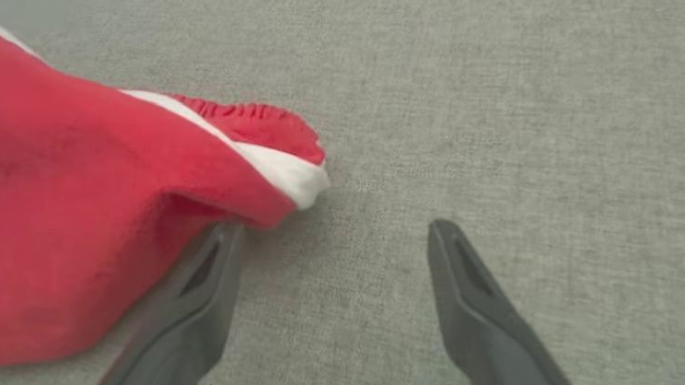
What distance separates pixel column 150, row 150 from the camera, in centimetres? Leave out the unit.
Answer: 10.6
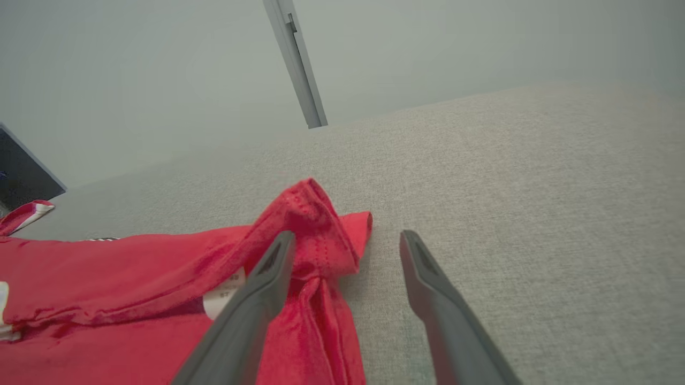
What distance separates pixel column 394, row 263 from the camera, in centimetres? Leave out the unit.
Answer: 16.4
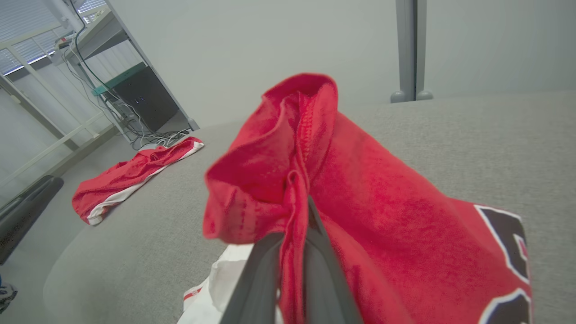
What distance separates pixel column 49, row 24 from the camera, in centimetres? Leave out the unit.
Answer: 216.1
